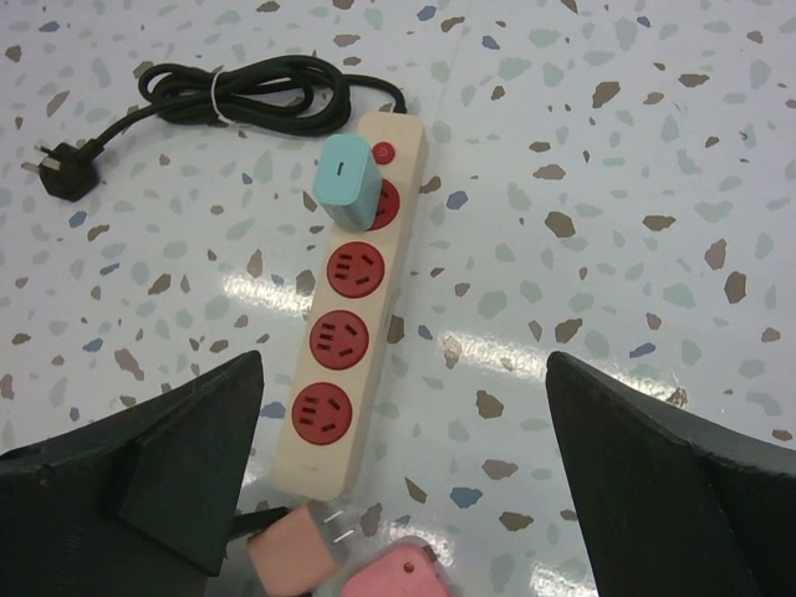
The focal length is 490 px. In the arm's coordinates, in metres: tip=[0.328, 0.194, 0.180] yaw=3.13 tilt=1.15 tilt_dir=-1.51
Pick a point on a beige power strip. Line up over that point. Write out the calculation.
Beige power strip: at (325, 429)
Going straight down, the gripper lands at: (445, 403)
Error right in the image ~ -0.069 m
Error up in the image ~ -0.017 m
Image right, in the arm's axes = (cos(yaw), sin(yaw)) = (cos(3.13), sin(3.13)) = (-1.000, 0.012)
Image up, in the arm's axes = (-sin(yaw), cos(yaw)) = (-0.012, -1.000)
Move = error right * image right + error up * image up = -0.069 * (-1.000, 0.012) + (-0.017) * (-0.012, -1.000) = (0.069, 0.016) m
Goal = tip + move = (0.328, 0.194) + (0.069, 0.016) = (0.397, 0.210) m
Distance to move = sqrt(0.069**2 + 0.016**2) = 0.071 m
Lined up to begin with (within 0.02 m)? 0.071 >= 0.02, so no
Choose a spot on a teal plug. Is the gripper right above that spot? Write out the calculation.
Teal plug: at (346, 187)
Going straight down, the gripper lands at: (445, 403)
Error right in the image ~ -0.047 m
Error up in the image ~ 0.112 m
Image right, in the arm's axes = (cos(yaw), sin(yaw)) = (cos(3.13), sin(3.13)) = (-1.000, 0.012)
Image up, in the arm's axes = (-sin(yaw), cos(yaw)) = (-0.012, -1.000)
Move = error right * image right + error up * image up = -0.047 * (-1.000, 0.012) + 0.112 * (-0.012, -1.000) = (0.046, -0.113) m
Goal = tip + move = (0.328, 0.194) + (0.046, -0.113) = (0.374, 0.081) m
Distance to move = sqrt(0.046**2 + (-0.113)**2) = 0.122 m
Lined up (within 0.02 m)? 0.122 >= 0.02, so no
